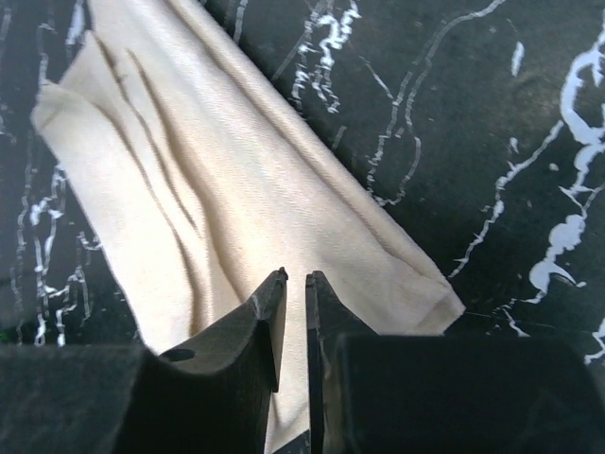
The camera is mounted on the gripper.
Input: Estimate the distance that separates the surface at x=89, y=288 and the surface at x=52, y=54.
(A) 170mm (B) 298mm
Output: A
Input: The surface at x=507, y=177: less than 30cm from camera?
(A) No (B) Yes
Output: B
